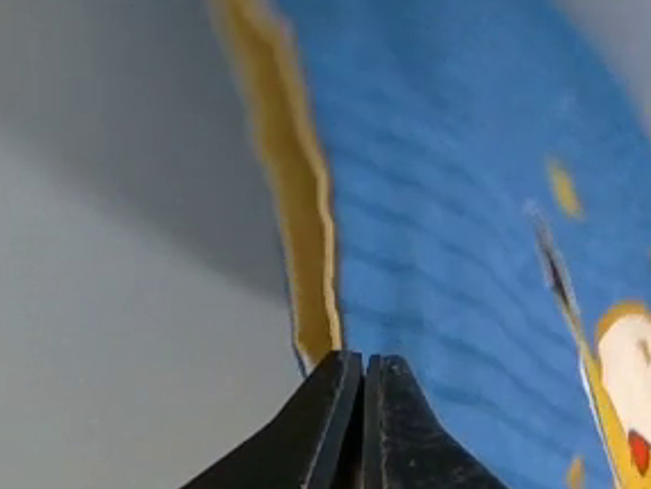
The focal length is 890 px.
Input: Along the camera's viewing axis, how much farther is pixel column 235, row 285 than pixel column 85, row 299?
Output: 6 centimetres.
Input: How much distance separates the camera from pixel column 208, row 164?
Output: 42 centimetres.
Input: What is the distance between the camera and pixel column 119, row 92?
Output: 39 centimetres.
